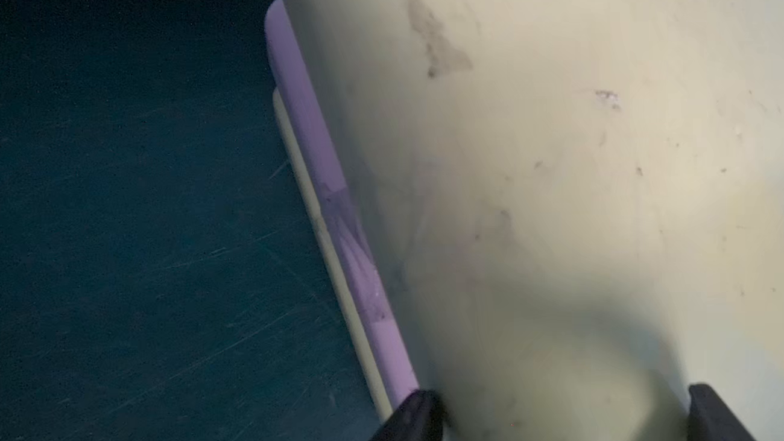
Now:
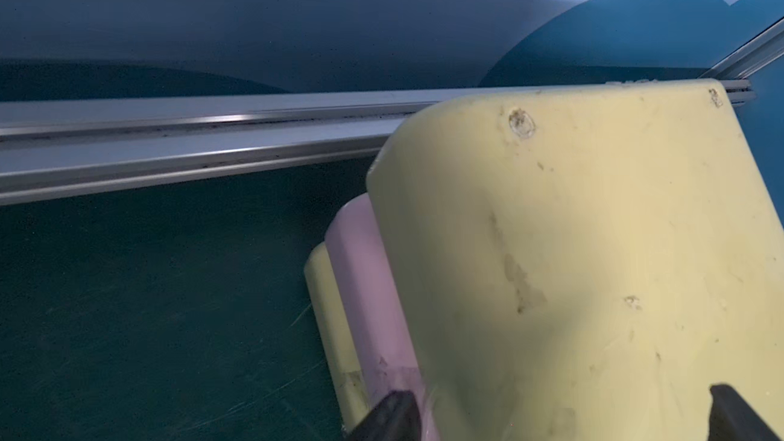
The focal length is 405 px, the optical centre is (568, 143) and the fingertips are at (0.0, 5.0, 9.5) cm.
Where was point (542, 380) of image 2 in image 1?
[463, 170]
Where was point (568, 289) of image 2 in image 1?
[507, 58]
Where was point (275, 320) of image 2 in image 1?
[252, 171]
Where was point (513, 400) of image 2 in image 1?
[423, 193]
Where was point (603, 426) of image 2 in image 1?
[551, 239]
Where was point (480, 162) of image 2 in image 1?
out of view
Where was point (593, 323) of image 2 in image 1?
[545, 110]
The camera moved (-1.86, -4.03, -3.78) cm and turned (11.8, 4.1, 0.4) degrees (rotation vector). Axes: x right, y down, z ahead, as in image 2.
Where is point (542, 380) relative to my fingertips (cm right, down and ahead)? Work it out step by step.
Match in image 1: (463, 170)
Lens distortion: small, but non-square pixels can throw off triangulation
Estimated depth ≈ 11.3 cm
Right of the camera ≈ -0.7 cm
Down from the camera ≈ 6.2 cm
Offset = (right, down, depth) - fingertips = (-0.7, 6.2, 11.3) - (0.0, 5.0, 9.5) = (-0.7, 1.2, 1.8) cm
Would the fingertips close on that exact spot? no
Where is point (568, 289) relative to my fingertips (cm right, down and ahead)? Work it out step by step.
Match in image 1: (507, 58)
Lens distortion: small, but non-square pixels can throw off triangulation
Estimated depth ≈ 12.5 cm
Right of the camera ≈ 0.0 cm
Down from the camera ≈ 4.2 cm
Offset = (right, down, depth) - fingertips = (0.0, 4.2, 12.5) - (0.0, 5.0, 9.5) = (0.0, -0.8, 3.0) cm
Would the fingertips close on that exact spot? no
